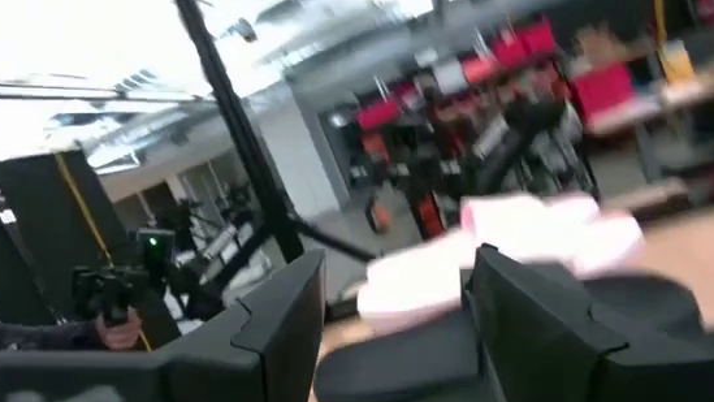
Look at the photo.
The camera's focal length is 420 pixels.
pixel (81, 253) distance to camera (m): 2.21
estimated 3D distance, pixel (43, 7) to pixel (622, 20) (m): 5.36
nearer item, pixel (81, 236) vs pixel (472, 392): pixel (472, 392)
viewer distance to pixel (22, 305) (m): 1.94
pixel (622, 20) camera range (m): 4.43
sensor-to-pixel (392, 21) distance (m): 5.01
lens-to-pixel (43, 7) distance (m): 3.12
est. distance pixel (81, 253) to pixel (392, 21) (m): 4.14
